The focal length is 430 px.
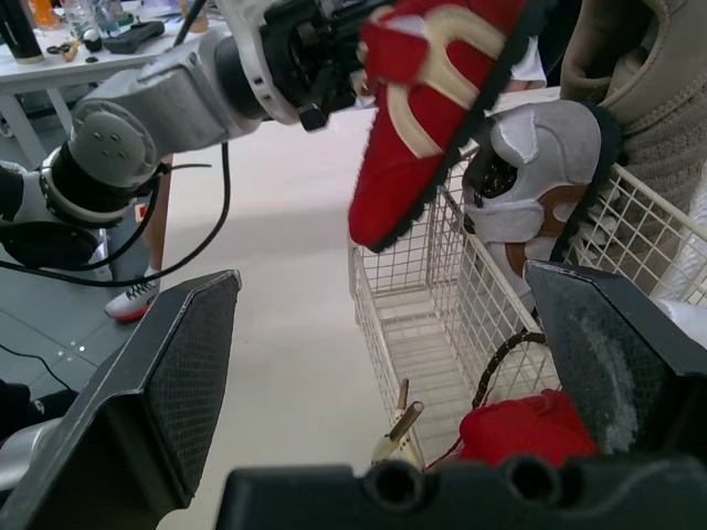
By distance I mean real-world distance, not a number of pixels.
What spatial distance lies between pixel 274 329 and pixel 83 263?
16.2 centimetres

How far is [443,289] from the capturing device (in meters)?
0.39

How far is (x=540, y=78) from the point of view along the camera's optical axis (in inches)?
31.79

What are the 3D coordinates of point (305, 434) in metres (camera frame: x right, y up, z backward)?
(-0.035, -0.122, -0.309)

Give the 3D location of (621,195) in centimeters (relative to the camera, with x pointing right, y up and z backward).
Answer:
(14.1, 3.7, -22.5)

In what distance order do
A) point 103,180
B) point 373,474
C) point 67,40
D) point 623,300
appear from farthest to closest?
point 67,40 → point 103,180 → point 623,300 → point 373,474

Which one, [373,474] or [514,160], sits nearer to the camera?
[373,474]

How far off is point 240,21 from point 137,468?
0.702ft

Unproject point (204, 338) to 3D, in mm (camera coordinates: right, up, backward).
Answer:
(-27, -13, -78)

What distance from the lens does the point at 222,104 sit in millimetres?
246

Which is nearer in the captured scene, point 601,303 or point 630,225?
point 601,303

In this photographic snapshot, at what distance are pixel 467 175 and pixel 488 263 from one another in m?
0.05

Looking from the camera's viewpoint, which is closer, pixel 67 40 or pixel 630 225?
pixel 630 225

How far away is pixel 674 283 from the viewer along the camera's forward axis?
0.23 metres

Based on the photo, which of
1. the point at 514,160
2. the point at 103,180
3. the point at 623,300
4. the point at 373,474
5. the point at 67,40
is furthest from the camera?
the point at 67,40

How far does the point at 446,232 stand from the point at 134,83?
234mm

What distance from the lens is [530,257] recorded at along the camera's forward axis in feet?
0.77

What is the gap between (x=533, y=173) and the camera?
201 mm

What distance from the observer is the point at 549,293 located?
93 mm

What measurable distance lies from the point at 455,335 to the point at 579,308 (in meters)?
0.30

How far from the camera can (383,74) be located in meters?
0.17

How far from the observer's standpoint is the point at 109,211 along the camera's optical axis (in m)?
0.31

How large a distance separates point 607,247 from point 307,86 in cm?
19.0
